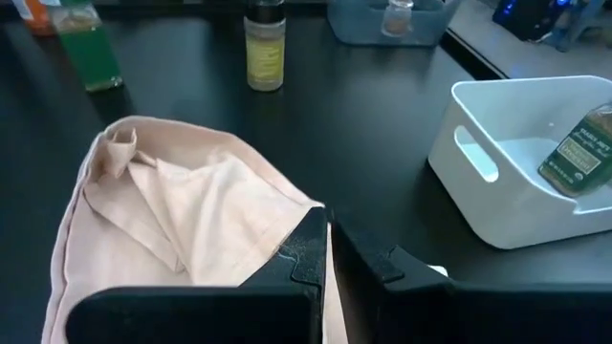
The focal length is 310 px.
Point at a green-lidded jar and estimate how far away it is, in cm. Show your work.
Position in the image: (73, 14)
Opposite edges: (66, 50), (104, 31)
Apparent size = √((104 − 66)² + (50 − 31)²) = 42 px
Physical size ≈ 4.2 cm
Depth = focal length × physical size / apparent size = 310 × 4.2 / 42 = 31.0 cm
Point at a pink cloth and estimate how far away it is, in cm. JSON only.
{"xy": [185, 210], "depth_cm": 22.8}
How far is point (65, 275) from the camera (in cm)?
18.9
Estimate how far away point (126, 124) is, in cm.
24.3
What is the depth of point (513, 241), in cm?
25.3
